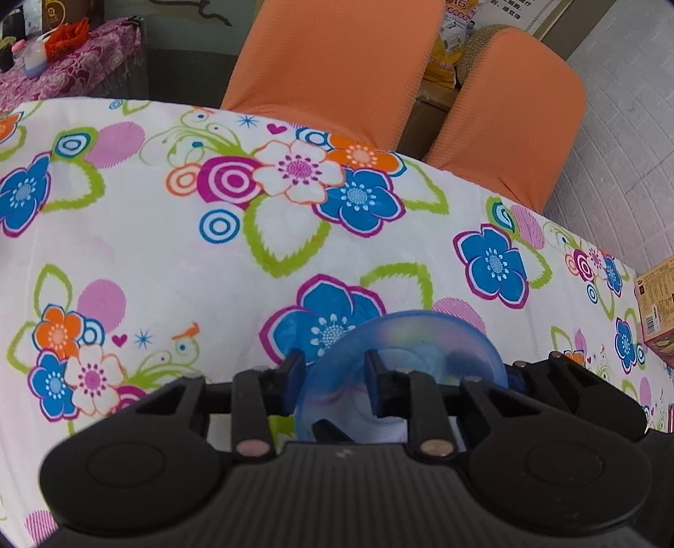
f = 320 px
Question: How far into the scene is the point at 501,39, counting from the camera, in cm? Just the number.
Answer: 47.0

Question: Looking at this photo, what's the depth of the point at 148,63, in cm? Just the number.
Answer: 88.3

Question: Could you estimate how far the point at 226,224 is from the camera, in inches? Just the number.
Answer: 7.6

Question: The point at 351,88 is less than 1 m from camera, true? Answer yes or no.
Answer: Yes.

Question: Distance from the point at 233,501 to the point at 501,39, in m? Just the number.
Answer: 0.790

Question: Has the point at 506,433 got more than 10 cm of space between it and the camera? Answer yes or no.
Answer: No.

